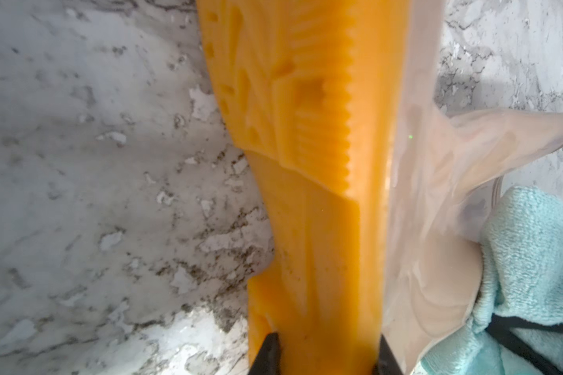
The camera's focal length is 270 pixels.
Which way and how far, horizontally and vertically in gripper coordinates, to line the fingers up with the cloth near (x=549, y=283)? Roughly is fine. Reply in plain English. Move 151 millimetres to the right and 39 millimetres down.
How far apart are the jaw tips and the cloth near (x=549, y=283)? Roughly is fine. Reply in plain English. Around 170 millimetres to the cloth.
